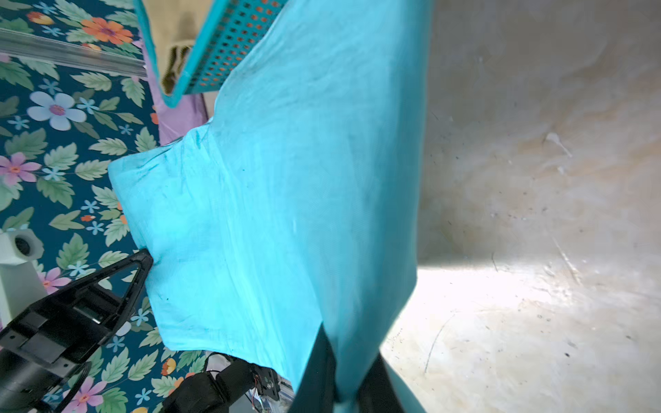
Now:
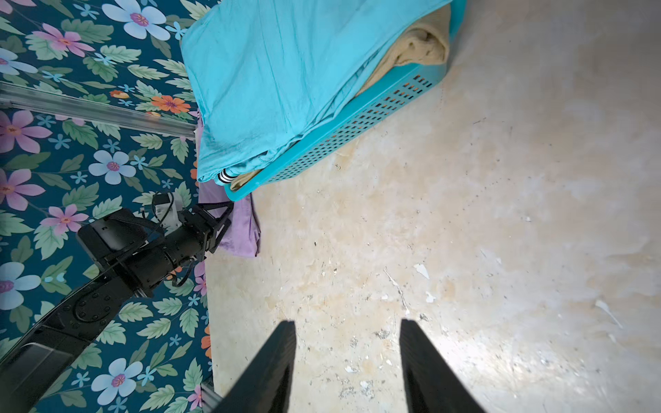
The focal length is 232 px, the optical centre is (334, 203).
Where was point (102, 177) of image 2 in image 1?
[47, 122]
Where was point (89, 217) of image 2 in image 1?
[42, 166]
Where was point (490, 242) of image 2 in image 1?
[441, 98]
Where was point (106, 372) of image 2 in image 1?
hidden
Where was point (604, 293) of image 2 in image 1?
[555, 123]
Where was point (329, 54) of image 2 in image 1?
out of view
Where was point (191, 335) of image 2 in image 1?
hidden
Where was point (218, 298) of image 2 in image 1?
hidden
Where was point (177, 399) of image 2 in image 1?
hidden
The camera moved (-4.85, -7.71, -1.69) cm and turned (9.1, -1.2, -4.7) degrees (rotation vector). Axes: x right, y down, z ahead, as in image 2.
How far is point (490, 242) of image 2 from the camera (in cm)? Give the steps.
Same point in image 1: (441, 98)
Lens distortion: small, but non-square pixels can throw off triangulation
Depth ≈ 22.1 cm
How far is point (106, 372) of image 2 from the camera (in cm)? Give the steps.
Same point in image 1: hidden, so can't triangulate
Depth ≈ 56.6 cm
